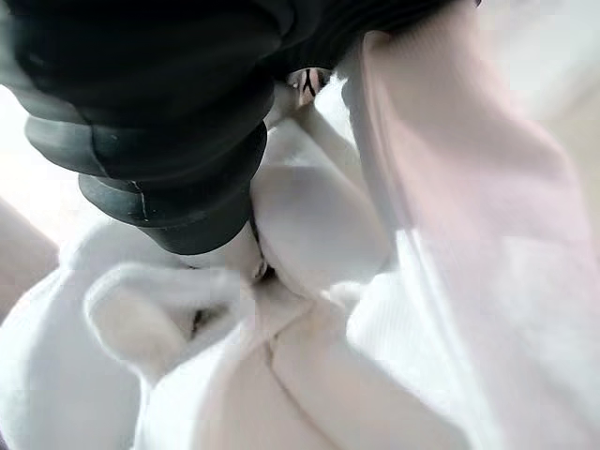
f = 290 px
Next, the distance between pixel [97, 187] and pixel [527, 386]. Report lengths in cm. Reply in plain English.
The distance is about 12.5 centimeters.

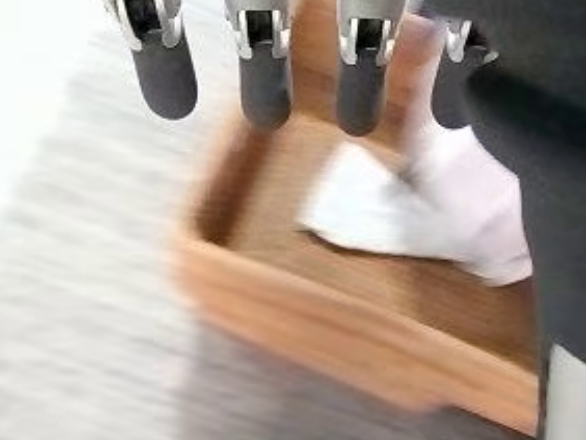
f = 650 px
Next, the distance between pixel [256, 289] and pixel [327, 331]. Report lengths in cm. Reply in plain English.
The distance is about 8.0 centimeters.

